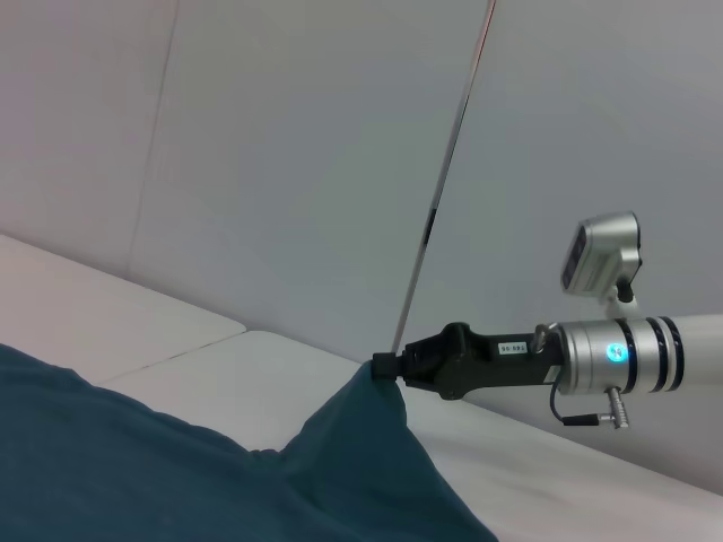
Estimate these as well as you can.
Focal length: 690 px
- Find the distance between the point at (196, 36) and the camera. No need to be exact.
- 86 cm
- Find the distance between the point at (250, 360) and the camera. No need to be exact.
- 75 cm
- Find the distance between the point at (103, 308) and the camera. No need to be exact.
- 79 cm
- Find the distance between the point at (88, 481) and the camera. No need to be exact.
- 44 cm
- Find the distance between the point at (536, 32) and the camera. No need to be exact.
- 71 cm
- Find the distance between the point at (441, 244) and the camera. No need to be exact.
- 78 cm
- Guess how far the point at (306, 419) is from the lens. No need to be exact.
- 63 cm
